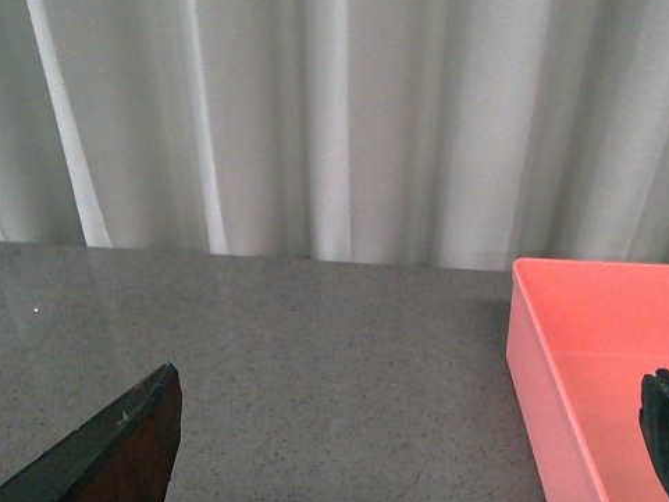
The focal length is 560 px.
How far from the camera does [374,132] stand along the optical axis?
2.037 ft

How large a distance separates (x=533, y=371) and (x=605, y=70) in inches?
14.21

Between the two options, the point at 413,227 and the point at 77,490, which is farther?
the point at 413,227

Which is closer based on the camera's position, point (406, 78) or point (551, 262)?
point (551, 262)

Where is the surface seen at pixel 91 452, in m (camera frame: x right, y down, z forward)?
(-0.033, 0.028, 0.076)

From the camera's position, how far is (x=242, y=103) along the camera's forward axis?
2.064 ft

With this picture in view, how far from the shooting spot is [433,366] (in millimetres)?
528

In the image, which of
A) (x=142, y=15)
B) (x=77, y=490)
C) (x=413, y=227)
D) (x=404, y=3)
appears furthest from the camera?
(x=413, y=227)

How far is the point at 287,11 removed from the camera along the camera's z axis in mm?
601

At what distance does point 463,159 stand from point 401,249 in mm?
149

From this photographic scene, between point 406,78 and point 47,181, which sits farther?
point 47,181

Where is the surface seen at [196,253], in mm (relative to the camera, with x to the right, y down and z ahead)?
(-178, 4, 724)

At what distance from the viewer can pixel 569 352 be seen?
54.5 centimetres

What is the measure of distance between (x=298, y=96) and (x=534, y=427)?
436 millimetres

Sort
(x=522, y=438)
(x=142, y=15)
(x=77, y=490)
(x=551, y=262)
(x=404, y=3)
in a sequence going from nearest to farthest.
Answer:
(x=77, y=490), (x=522, y=438), (x=551, y=262), (x=404, y=3), (x=142, y=15)

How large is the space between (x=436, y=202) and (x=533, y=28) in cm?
23.2

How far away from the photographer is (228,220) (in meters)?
0.69

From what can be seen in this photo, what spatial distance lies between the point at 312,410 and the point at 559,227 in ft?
1.37

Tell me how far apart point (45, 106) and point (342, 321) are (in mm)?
443

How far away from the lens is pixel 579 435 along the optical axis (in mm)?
317

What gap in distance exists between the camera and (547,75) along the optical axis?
57.1cm

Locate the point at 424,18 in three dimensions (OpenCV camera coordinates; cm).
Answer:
(9.6, -24.5, 58.1)

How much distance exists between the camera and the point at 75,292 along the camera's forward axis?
2.116ft
